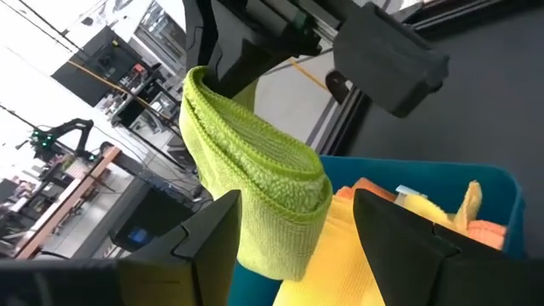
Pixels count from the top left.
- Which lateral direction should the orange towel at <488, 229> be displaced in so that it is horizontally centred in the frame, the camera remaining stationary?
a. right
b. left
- b
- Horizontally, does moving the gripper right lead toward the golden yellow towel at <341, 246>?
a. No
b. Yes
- b
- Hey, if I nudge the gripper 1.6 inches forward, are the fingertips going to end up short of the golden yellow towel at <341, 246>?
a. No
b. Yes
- b
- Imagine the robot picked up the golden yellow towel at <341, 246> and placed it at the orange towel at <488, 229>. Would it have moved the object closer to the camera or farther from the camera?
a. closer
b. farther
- a
